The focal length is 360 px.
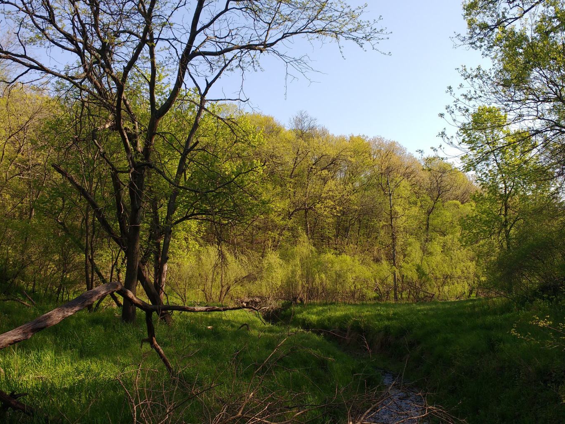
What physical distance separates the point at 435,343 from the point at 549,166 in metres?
5.53

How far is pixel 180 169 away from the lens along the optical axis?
9.37m

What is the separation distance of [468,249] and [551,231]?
36.3 ft

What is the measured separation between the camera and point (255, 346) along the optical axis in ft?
30.2

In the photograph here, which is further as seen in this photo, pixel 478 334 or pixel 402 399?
pixel 478 334

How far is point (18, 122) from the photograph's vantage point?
9.93 meters

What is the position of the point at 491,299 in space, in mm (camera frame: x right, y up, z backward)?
(6804, -2862, -11426)

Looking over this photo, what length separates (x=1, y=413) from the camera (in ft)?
12.8

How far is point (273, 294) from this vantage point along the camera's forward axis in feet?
59.7

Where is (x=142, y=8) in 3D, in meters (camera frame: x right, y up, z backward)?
(-2.52, 3.66, -6.66)

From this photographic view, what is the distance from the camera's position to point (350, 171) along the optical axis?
1193 inches

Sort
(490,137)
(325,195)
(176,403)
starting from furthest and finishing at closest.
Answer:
1. (325,195)
2. (490,137)
3. (176,403)

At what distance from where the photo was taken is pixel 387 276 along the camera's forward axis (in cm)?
1940

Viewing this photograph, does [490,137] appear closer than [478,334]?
No

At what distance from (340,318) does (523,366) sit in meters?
7.62

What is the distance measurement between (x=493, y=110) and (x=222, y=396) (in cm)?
849

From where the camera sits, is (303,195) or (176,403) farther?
(303,195)

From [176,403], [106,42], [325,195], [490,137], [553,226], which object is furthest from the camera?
[325,195]

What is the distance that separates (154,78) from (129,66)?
2.37 ft

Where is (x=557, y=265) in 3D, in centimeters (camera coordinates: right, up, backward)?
(688, -133, -870)

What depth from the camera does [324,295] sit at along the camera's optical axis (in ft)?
61.8

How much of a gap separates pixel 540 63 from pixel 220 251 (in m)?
7.70

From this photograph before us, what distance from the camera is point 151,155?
29.6 ft
